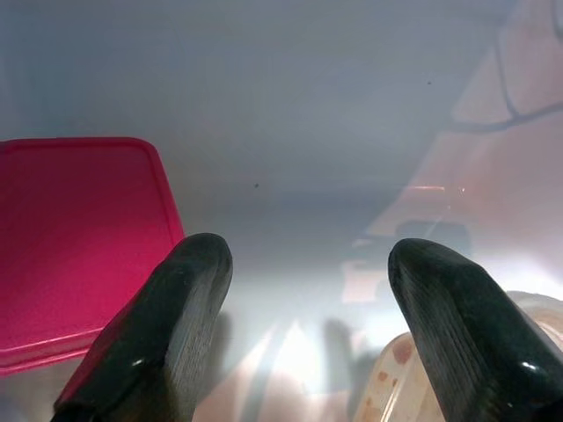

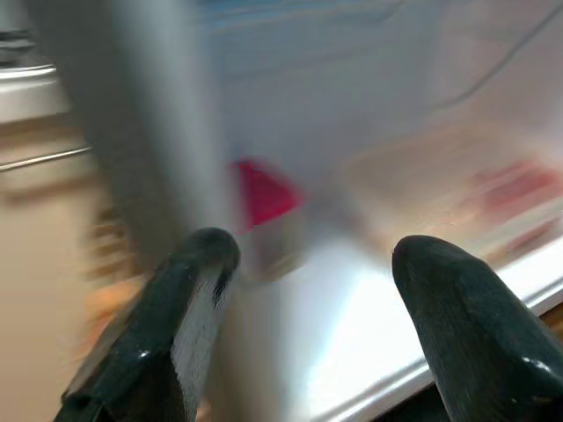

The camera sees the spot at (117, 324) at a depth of 6.2 cm.
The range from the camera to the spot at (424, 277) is 8.2 cm.
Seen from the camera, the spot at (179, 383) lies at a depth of 6.3 cm.
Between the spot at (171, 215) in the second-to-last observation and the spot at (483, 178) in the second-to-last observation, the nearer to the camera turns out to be the spot at (171, 215) in the second-to-last observation.
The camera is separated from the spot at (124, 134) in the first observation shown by 19.1 cm.
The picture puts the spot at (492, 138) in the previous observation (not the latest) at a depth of 28.5 cm.
